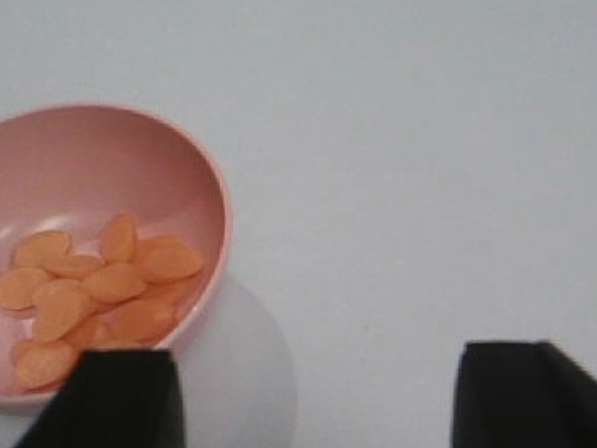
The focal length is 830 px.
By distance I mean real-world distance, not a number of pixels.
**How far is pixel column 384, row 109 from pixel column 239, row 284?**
12.4 centimetres.

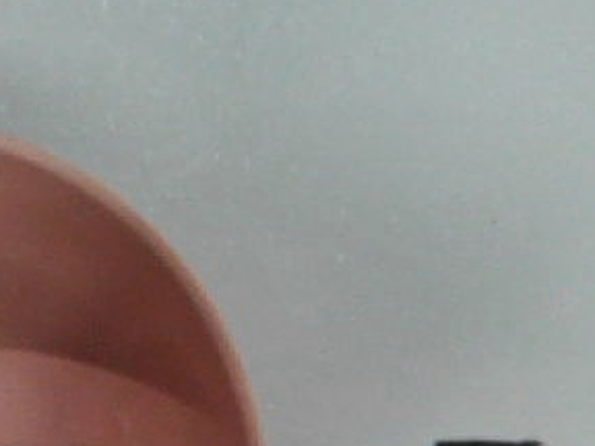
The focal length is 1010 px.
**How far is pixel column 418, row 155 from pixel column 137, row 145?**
6.5 centimetres.

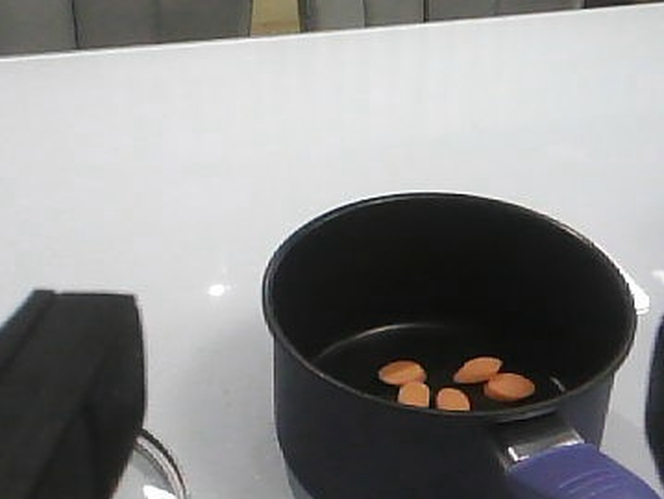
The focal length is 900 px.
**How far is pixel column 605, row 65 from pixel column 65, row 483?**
85.3 centimetres.

